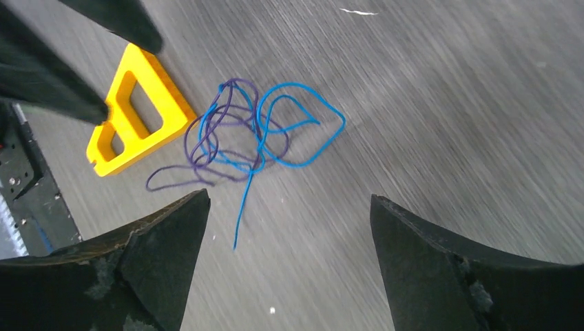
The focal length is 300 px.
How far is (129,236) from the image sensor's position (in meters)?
0.088

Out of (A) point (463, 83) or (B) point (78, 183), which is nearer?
(A) point (463, 83)

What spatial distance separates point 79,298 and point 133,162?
0.261 m

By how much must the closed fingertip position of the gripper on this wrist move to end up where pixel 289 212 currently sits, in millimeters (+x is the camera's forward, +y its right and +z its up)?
(87, 0, -19)

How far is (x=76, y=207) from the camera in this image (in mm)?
341

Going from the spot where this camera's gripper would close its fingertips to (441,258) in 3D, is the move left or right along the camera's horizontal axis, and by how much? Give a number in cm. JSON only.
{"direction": "right", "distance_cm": 4.3}

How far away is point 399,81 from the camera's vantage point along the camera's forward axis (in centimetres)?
19.7

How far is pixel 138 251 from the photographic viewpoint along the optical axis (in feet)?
0.276

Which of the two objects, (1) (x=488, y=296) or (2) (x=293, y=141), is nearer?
(1) (x=488, y=296)

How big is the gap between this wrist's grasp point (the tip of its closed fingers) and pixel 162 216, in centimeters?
6.1

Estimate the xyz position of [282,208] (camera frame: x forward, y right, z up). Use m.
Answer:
(0.239, -0.009, -0.034)

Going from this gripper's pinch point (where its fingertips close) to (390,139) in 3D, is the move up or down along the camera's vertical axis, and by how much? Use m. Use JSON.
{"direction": "up", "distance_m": 0.035}

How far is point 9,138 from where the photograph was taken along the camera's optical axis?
364 mm

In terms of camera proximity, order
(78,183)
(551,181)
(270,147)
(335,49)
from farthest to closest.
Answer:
1. (78,183)
2. (270,147)
3. (335,49)
4. (551,181)

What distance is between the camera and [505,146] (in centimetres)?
17.7

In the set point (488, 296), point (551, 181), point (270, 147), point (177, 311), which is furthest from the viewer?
point (270, 147)

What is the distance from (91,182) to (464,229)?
1.187 ft

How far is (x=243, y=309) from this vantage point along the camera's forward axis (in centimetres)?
26.3

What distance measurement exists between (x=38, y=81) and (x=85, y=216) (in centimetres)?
25.6

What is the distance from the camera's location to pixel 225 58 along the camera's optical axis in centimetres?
24.6

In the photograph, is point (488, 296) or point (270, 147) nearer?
point (488, 296)

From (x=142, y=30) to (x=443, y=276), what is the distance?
0.201 metres

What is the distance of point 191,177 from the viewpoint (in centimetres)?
27.1

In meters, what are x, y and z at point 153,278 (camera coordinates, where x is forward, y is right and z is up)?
(0.094, -0.044, -0.035)

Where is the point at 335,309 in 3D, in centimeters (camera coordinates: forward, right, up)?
(23.0, 3.2, -11.0)

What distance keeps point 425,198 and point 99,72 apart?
1.083 ft

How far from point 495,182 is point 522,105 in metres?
0.047
